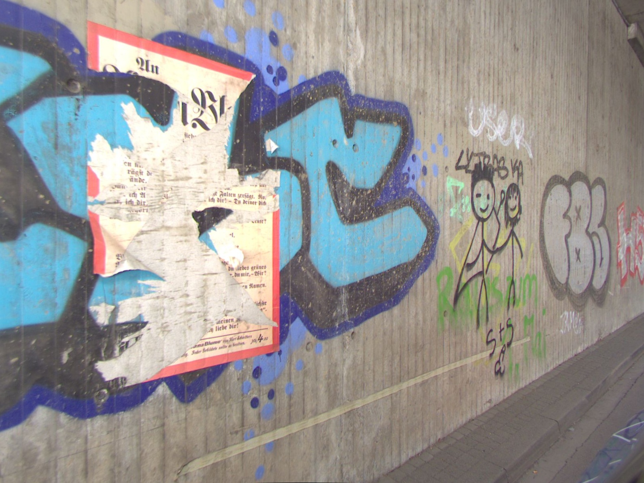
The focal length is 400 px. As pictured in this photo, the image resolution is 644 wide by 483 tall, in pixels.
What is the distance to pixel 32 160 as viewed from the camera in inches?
48.2

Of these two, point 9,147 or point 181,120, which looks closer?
point 9,147

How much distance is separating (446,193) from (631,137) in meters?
6.03

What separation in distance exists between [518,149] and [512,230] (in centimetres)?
74

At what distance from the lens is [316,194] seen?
1.87 m

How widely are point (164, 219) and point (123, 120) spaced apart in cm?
37

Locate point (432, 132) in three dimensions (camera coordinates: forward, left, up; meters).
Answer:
(2.77, -0.75, 0.72)

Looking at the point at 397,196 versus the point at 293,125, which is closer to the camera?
the point at 293,125

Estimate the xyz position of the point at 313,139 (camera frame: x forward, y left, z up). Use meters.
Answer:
(1.85, 0.04, 0.46)

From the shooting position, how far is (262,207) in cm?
156

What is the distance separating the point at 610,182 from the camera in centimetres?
605

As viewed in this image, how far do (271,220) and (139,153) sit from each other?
0.55 m

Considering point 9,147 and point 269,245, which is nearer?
point 9,147

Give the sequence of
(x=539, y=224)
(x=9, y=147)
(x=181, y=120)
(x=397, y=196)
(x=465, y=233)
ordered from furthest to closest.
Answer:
(x=539, y=224) > (x=465, y=233) > (x=397, y=196) > (x=181, y=120) > (x=9, y=147)

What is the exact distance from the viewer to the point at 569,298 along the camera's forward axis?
4.74m

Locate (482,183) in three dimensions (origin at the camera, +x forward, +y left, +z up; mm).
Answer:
(3308, -1304, 453)

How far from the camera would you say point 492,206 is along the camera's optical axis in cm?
340

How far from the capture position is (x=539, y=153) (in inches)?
161

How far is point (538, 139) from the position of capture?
413 cm

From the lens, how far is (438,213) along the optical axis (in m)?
2.85

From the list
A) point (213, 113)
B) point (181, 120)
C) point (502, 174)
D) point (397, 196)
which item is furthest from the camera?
point (502, 174)

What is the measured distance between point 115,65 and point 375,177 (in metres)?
1.49

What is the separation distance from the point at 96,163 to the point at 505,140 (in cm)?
334
